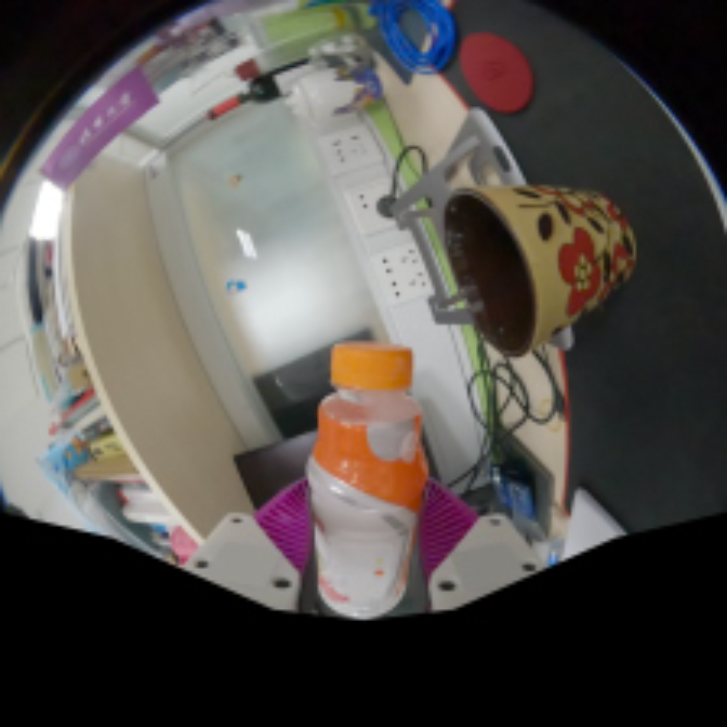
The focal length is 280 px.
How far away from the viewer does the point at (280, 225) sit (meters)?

Around 0.417 m.

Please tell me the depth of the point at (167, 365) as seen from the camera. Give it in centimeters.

Approximately 35.1 cm.

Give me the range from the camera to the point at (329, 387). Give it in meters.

About 0.480 m from the camera.

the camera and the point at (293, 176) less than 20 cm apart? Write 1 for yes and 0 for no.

0

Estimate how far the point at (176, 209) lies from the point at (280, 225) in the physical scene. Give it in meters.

Estimated: 0.222 m.

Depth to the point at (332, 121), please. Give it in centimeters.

The point at (332, 121) sits about 34.0 cm away.

